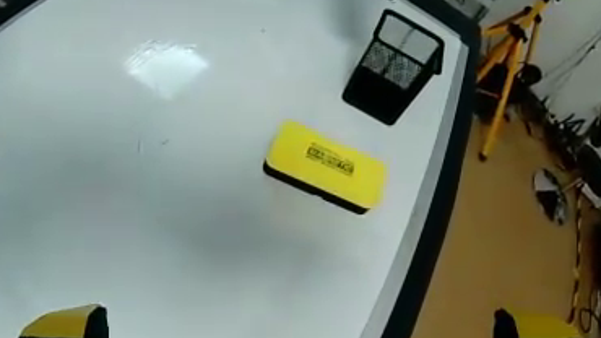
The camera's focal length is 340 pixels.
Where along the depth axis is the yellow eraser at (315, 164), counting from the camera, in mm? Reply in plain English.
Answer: Measured from the camera, the yellow eraser at (315, 164) is 305 mm away.
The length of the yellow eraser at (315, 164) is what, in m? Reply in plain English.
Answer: Lengthwise, the yellow eraser at (315, 164) comes in at around 0.110 m.
